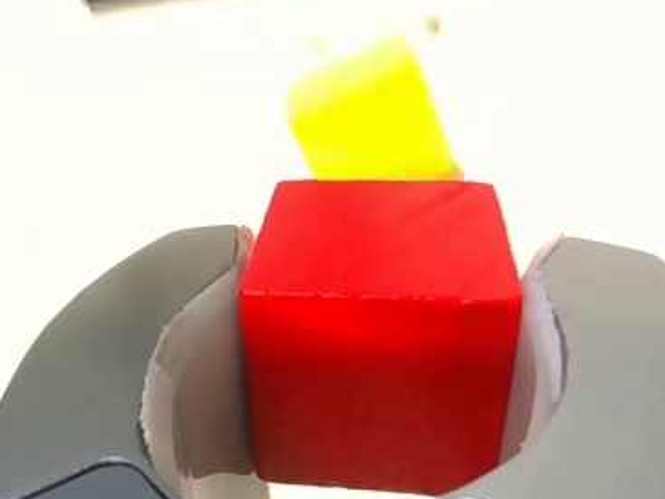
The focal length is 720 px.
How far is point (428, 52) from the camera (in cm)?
23.5
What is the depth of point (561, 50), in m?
0.232
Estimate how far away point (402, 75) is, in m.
0.201
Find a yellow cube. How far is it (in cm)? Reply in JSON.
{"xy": [373, 112], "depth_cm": 20.6}
